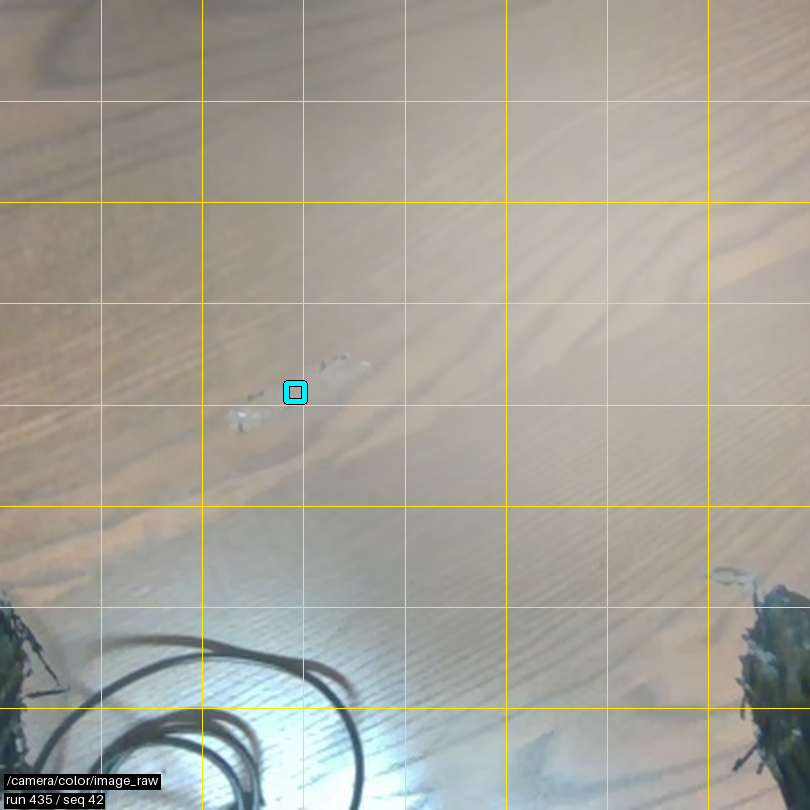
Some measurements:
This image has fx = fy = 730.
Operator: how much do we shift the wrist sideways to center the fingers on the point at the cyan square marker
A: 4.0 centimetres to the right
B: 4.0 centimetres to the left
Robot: B
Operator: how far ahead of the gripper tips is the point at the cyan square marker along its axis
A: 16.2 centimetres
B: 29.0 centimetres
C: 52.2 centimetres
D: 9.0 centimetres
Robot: B
